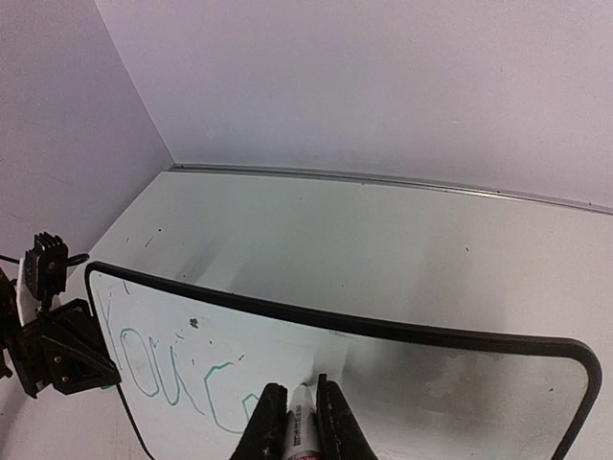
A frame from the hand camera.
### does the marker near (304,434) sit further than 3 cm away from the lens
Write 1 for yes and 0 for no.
1

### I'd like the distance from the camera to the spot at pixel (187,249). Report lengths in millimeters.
488 mm

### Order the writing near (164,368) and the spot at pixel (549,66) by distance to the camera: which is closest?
The writing near (164,368)

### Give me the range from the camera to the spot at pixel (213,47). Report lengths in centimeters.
46.9 cm

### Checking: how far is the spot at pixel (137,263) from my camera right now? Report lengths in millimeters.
500 mm

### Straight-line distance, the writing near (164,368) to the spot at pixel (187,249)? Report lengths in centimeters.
32.3 cm

